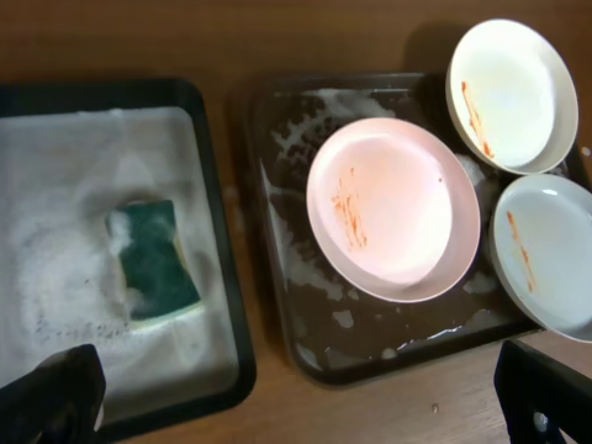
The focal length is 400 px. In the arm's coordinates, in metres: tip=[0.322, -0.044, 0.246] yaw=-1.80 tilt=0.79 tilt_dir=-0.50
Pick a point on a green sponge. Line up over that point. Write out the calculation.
Green sponge: at (141, 223)
Where the gripper would land: (220, 350)
Gap right in the picture ≈ -0.069 m
Gap up in the picture ≈ 0.092 m
Picture right, in the arm's axes = (cos(yaw), sin(yaw)) = (cos(-1.80), sin(-1.80)) = (-0.227, -0.974)
Picture up, in the arm's axes = (-sin(yaw), cos(yaw)) = (0.974, -0.227)
Move = gap right × picture right + gap up × picture up = -0.069 × (-0.227, -0.974) + 0.092 × (0.974, -0.227) = (0.105, 0.046) m
Goal = tip + move = (0.322, -0.044) + (0.105, 0.046) = (0.427, 0.002) m
Distance to move = √(0.105² + 0.046²) = 0.115 m
Lined up to begin with (within 0.02 m)? 0.115 ≥ 0.02, so no
